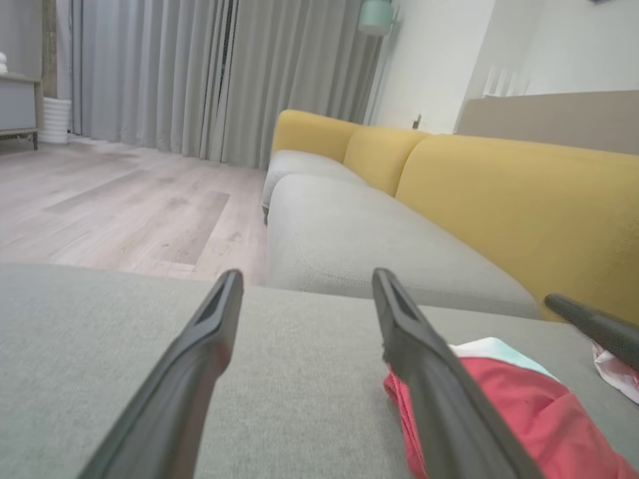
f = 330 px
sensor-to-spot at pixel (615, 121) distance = 1.00 m
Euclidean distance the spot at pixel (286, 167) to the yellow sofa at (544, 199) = 1.25 m
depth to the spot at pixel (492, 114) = 1.57 m
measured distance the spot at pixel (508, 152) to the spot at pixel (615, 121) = 0.33 m
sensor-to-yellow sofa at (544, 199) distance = 0.82 m
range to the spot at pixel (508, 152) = 1.02 m
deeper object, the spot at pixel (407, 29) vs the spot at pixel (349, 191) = The spot at pixel (407, 29)
